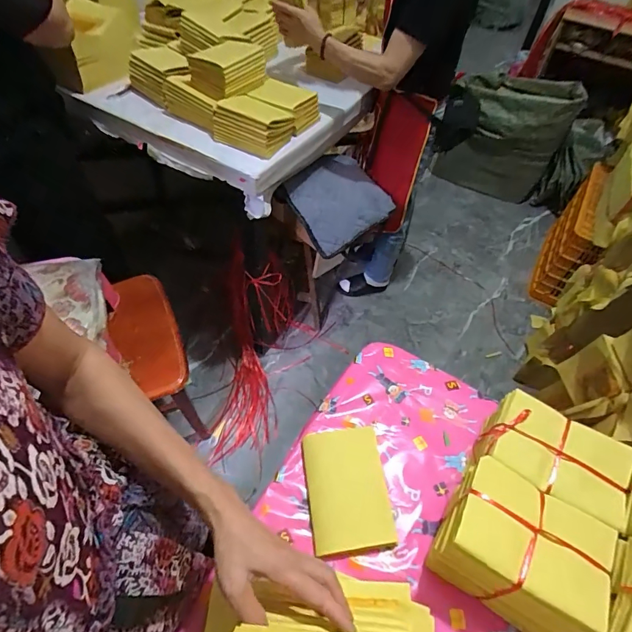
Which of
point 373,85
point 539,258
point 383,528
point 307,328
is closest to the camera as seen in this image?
point 383,528

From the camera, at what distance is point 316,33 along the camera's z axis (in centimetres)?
106.5

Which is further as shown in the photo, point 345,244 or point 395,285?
point 395,285

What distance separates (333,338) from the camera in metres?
1.693

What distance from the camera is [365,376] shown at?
2.406 feet

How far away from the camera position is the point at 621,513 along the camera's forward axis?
514mm

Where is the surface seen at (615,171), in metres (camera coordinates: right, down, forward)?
(1.237, -0.597, 1.673)

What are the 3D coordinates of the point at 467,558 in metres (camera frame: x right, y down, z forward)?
(0.175, 0.280, 0.479)

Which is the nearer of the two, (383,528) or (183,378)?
(383,528)

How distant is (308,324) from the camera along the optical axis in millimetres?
1676

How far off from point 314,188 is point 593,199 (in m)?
1.245

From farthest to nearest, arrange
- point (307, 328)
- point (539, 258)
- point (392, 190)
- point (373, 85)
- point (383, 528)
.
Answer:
point (539, 258), point (307, 328), point (392, 190), point (373, 85), point (383, 528)

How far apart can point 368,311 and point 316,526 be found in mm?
1241

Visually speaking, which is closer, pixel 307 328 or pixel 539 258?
pixel 307 328

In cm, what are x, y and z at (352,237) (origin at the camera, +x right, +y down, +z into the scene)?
(10.8, -23.0, 119.6)

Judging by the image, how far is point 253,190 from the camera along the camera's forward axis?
97.0 centimetres

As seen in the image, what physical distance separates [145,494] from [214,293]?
4.121 feet

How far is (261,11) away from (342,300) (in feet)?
3.479

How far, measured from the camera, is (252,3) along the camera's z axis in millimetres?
1286

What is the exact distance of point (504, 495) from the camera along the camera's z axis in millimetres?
515

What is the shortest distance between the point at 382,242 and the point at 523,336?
28.68 inches

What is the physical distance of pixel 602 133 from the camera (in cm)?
189.4

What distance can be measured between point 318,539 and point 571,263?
4.990 feet
